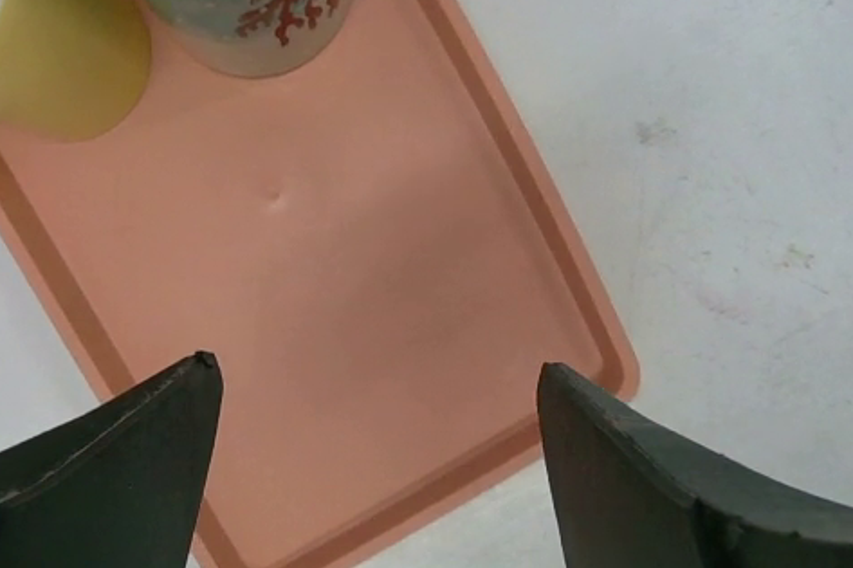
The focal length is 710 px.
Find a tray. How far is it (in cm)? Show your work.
Location: (348, 224)
Opposite edges: (198, 66), (451, 507)
Apparent size = √((451 − 198)² + (507 − 66)²) = 508 px
Physical size ≈ 23.9 cm
Distance = focal length × physical size / apparent size = 710 × 23.9 / 508 = 33.4 cm
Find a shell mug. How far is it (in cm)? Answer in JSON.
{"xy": [11, 20], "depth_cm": 23.5}
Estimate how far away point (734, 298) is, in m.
0.357
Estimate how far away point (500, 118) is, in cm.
32.5
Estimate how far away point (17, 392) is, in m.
0.359
